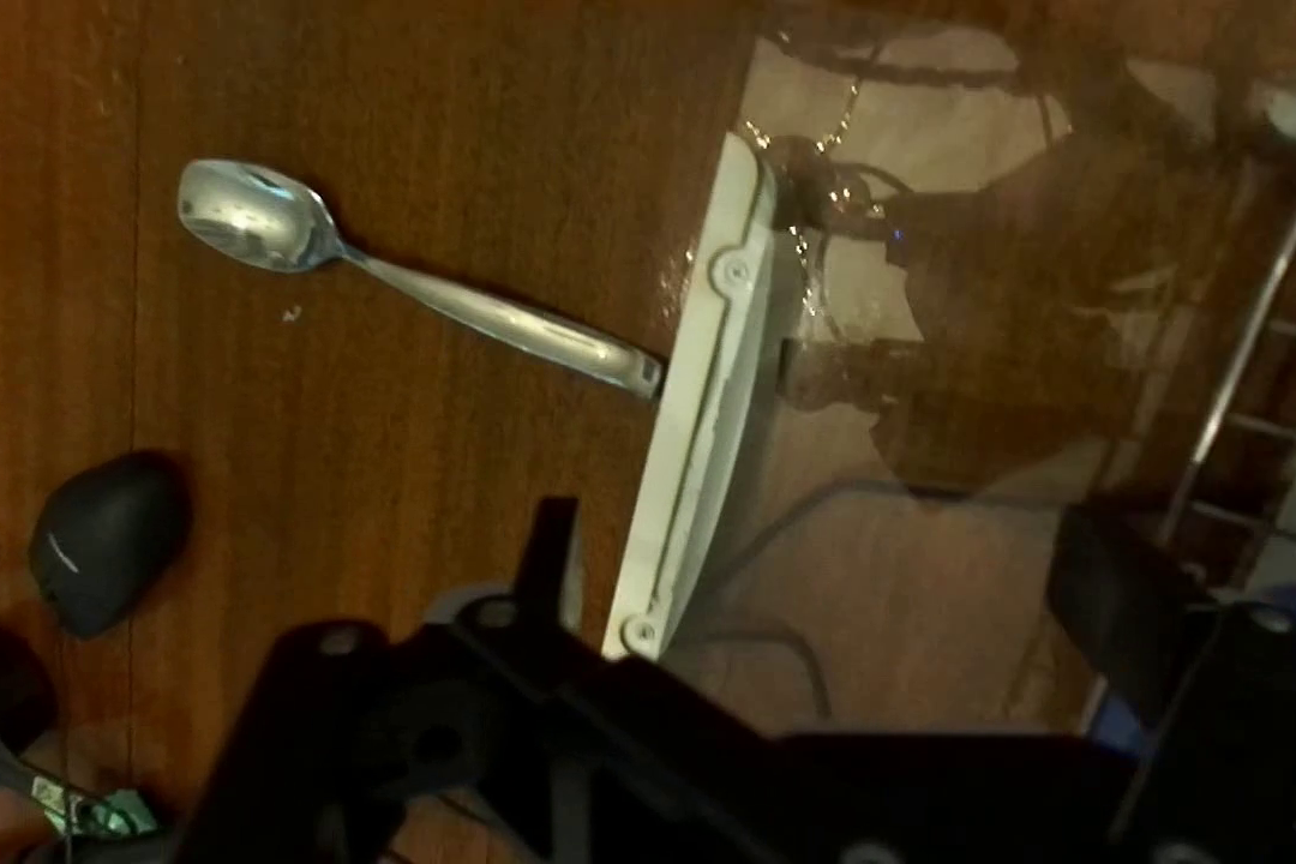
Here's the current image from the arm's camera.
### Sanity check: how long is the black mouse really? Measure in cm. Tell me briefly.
Estimated 8.4 centimeters.

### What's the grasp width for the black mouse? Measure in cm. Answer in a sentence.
I'd put it at 5.9 centimeters.

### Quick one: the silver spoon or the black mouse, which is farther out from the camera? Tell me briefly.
Farther: the black mouse

